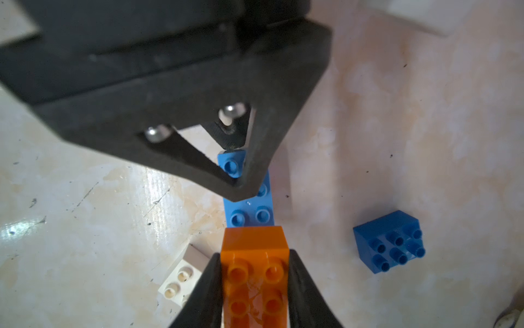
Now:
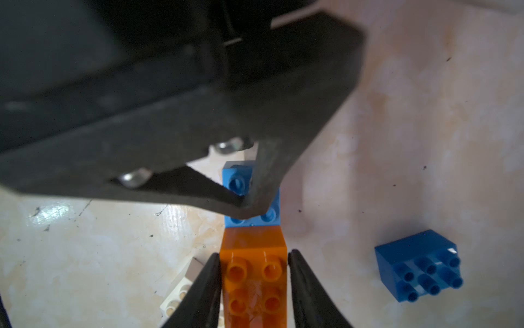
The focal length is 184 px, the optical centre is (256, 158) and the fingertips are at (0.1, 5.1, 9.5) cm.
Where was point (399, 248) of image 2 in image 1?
[373, 227]
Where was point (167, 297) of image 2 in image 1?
[163, 282]
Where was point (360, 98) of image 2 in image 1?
[337, 96]
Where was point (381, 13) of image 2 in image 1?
[350, 27]
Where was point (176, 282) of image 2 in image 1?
[173, 268]
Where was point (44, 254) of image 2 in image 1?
[38, 246]
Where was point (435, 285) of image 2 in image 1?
[403, 255]
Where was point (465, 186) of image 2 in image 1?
[424, 172]
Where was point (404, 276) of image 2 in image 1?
[377, 249]
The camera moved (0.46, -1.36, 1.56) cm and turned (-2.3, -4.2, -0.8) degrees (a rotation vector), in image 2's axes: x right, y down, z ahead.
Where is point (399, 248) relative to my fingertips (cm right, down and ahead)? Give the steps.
Match in image 1: (373, 227)
Lens distortion: small
Corrected for the turn = (373, 227) rotated by (2.3, 4.2, 0.8) degrees = (390, 224)
Parallax in y = 224 - 248 = -24 px
Pixels from centre = 224 - 158 = 66 px
Depth = (focal length * move down - pixels from centre * move ahead) / parallax = (184 * (-1.36) - 66 * 1.56) / (-24) = (-250.24 - 102.96) / (-24) = -353.2 / (-24) = 14.7 cm
Right of the camera: about 11.5 cm
Down from the camera: about 6.7 cm
From the fingertips = (right, down, depth) - fingertips = (11.5, 6.7, 14.7) - (0.1, 5.1, 9.5) = (11.4, 1.6, 5.2) cm
If I closed now, would that point be between the fingertips? no
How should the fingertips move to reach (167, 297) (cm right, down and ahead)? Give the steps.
Match in image 1: (163, 282)
Lens distortion: small
Corrected for the turn = (163, 282) rotated by (2.3, 4.2, 0.8) degrees = (180, 267)
Parallax in y = 267 - 297 = -30 px
Pixels from centre = 267 - 158 = 109 px
Depth = (focal length * move down - pixels from centre * move ahead) / parallax = (184 * (-1.36) - 109 * 1.56) / (-30) = (-250.24 - 170.04) / (-30) = -420.28 / (-30) = 14.0 cm
Right of the camera: about -6.8 cm
Down from the camera: about 9.8 cm
From the fingertips = (right, down, depth) - fingertips = (-6.8, 9.8, 14.0) - (0.1, 5.1, 9.5) = (-6.9, 4.7, 4.5) cm
If I closed now, would that point be between the fingertips? no
